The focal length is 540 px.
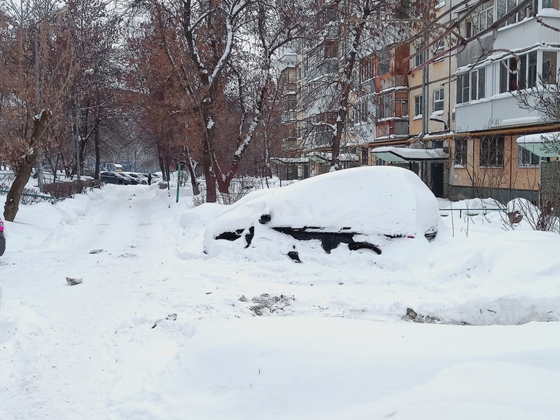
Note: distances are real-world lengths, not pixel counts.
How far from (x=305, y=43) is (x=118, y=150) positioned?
1472 inches

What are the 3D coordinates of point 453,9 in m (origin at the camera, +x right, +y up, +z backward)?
(0.73, 0.85, -2.28)

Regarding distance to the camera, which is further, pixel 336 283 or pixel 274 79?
pixel 274 79

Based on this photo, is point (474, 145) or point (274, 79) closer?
point (274, 79)

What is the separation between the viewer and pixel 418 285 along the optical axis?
26.5 feet

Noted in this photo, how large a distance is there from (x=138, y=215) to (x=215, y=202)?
587cm

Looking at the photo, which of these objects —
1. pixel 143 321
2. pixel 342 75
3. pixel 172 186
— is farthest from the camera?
pixel 172 186

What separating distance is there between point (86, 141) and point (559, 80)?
2879 cm

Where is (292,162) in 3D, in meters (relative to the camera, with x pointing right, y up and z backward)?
(0.80, 3.03, -34.92)

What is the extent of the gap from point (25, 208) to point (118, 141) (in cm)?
2482

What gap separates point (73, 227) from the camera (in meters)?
17.7

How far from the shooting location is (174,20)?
63.0 ft

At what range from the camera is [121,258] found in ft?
37.0

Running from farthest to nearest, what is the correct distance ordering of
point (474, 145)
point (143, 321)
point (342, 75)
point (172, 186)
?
point (172, 186)
point (474, 145)
point (342, 75)
point (143, 321)

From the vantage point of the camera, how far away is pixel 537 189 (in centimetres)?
2050

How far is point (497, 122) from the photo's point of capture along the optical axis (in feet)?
69.8

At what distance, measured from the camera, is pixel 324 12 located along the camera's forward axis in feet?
14.6

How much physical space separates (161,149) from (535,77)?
22185 mm

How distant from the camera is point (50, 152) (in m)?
31.2

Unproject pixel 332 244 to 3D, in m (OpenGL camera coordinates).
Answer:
(0.94, -0.62, -9.65)

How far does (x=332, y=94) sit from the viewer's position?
2044 cm

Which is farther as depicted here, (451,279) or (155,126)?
(155,126)

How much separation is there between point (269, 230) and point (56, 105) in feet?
29.8
